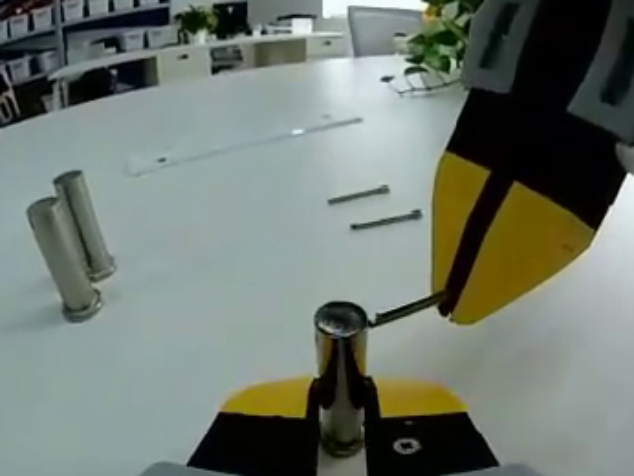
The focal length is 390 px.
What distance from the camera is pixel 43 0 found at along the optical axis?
132.58 inches

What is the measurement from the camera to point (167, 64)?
2.504 meters

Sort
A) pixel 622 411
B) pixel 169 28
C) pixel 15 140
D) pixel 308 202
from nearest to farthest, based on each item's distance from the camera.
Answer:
pixel 622 411, pixel 308 202, pixel 15 140, pixel 169 28

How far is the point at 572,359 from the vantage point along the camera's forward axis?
14.6 cm

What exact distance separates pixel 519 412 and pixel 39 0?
5.794 metres

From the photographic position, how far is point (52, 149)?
0.458 meters

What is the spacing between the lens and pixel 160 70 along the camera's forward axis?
98.16 inches

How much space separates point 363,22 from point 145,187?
4.815 feet

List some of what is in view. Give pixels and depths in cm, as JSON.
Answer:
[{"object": "short shiny upright steel pin", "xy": [341, 367], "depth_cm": 9.8}]

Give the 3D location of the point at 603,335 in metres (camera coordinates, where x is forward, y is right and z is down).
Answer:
(0.154, 0.145, 0.054)

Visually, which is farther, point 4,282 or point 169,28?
point 169,28

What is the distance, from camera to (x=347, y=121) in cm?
48.0

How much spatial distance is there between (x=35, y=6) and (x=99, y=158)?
5323 mm

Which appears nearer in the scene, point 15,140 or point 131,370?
point 131,370

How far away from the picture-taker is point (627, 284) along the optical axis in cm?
18.3

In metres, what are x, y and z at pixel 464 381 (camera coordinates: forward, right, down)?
(0.147, 0.061, 0.061)

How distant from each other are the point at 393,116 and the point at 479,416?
444mm

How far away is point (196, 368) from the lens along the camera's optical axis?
0.159 metres
